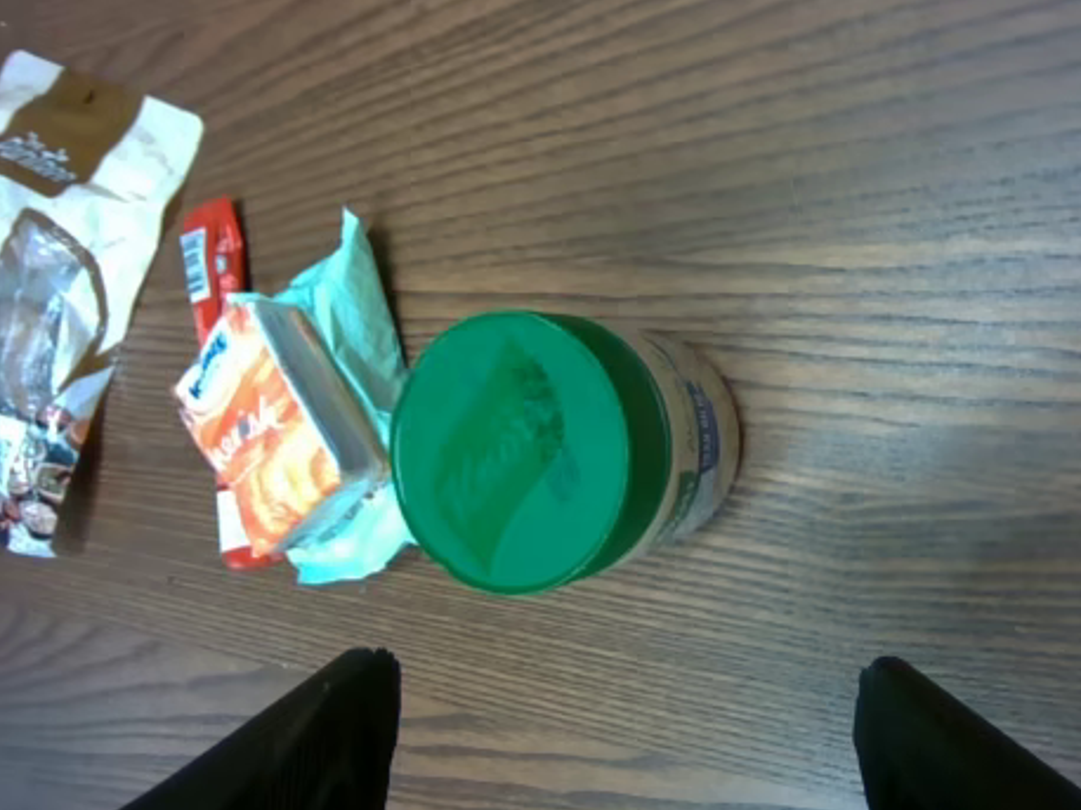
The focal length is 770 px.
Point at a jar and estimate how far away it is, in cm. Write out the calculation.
Pixel: (567, 435)
Edge pixels: (566, 317), (566, 582)
Apparent size = 582 - 317 = 265 px
True size ~ 5.8 cm
Distance = focal length * true size / apparent size = 770 * 5.8 / 265 = 16.9 cm
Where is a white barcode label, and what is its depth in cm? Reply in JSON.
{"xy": [194, 239], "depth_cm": 33.2}
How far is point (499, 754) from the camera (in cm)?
27.5
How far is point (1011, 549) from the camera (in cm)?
20.5
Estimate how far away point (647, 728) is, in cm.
25.0
